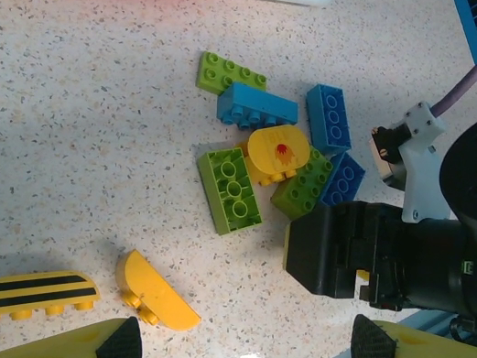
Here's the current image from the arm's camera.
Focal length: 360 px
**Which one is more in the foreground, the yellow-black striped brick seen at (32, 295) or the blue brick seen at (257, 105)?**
the yellow-black striped brick

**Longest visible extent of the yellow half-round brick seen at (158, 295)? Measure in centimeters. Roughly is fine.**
6 centimeters

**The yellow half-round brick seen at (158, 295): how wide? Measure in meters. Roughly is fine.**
0.03 meters

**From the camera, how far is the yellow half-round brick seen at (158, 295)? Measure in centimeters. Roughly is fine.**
22 centimeters

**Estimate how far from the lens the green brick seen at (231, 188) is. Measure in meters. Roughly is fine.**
0.28 meters

